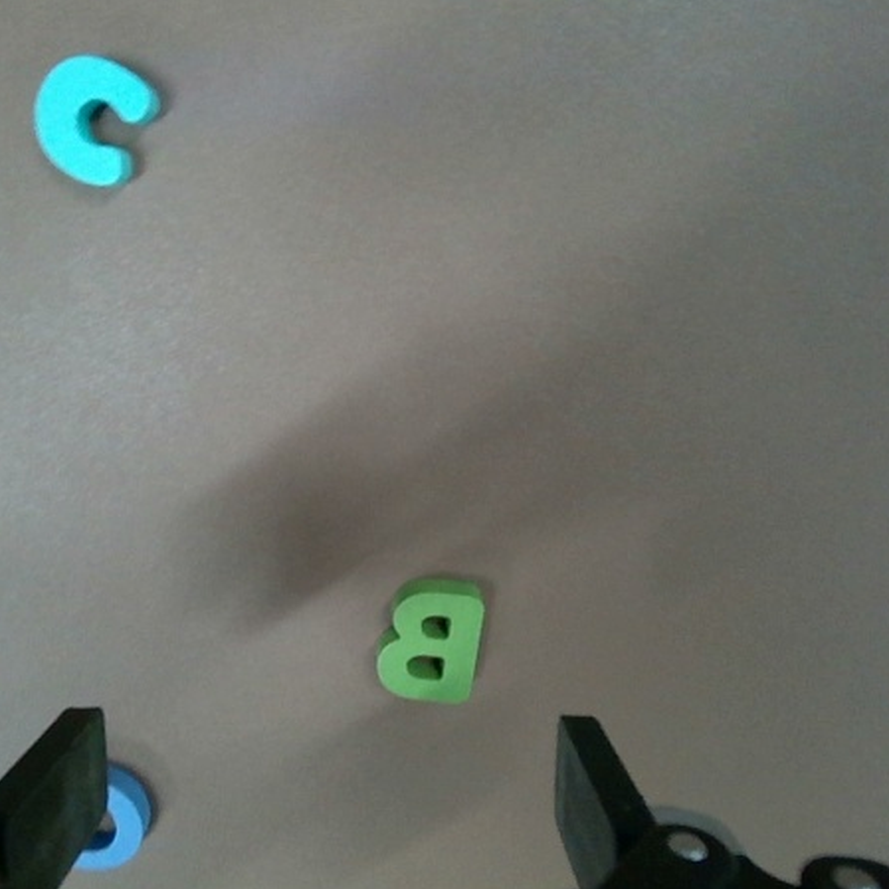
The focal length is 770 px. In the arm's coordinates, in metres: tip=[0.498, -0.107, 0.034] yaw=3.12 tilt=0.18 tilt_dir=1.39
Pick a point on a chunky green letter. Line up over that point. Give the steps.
Chunky green letter: pixel (428, 650)
Where the gripper would land: (345, 655)
Gap right in the picture ≈ 0.022 m
Gap up in the picture ≈ 0.005 m
Picture right, in the arm's axes = (cos(yaw), sin(yaw)) = (cos(3.12), sin(3.12)) = (-1.000, 0.022)
Picture up, in the arm's axes = (-sin(yaw), cos(yaw)) = (-0.022, -1.000)
Move = gap right · picture right + gap up · picture up = 0.022 · (-1.000, 0.022) + 0.005 · (-0.022, -1.000) = (-0.022, -0.005) m
Target = tip + move = (0.498, -0.107) + (-0.022, -0.005) = (0.476, -0.112) m
Length of the move = √((-0.022)² + (-0.005)²) = 0.023 m
Lined up already (within 0.02 m)? 0.023 ≥ 0.02, so no
